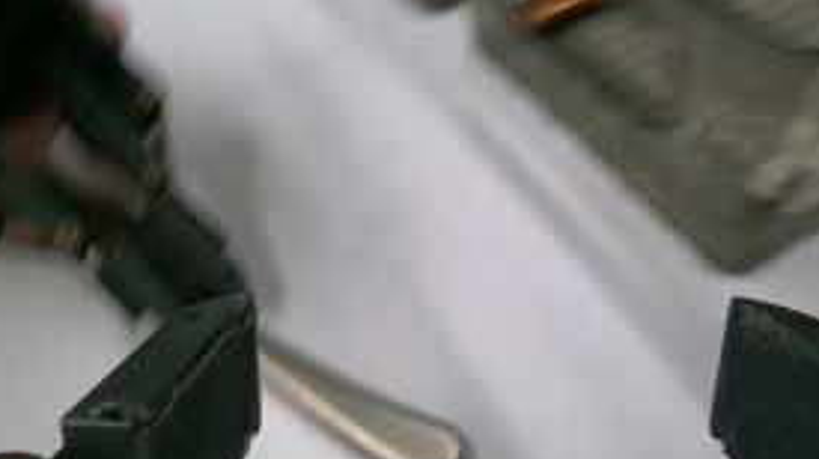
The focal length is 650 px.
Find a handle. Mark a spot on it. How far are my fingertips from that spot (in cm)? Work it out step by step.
Where the fingertips would meet: at (473, 321), depth ≈ 11.2 cm
Handle: at (373, 424), depth ≈ 17.9 cm
Ahead = object depth - fingertip depth = 17.9 - 11.2 = 6.7 cm
Right of the fingertips ≈ -2.2 cm
Down from the fingertips ≈ 3.2 cm
Distance = √(ahead² + right² + down²) = √(6.7² + (-2.2)² + 3.2²) = 7.7 cm
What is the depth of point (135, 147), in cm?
19.4
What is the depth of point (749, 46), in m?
0.137
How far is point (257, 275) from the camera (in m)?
0.218
